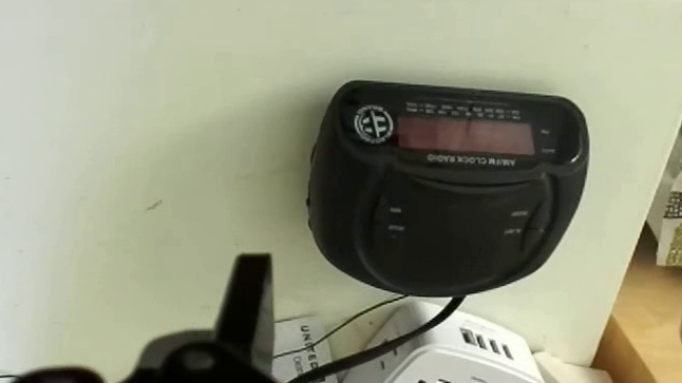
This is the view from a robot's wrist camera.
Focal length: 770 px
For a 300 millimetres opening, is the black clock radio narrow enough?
yes
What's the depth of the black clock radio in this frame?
359 millimetres
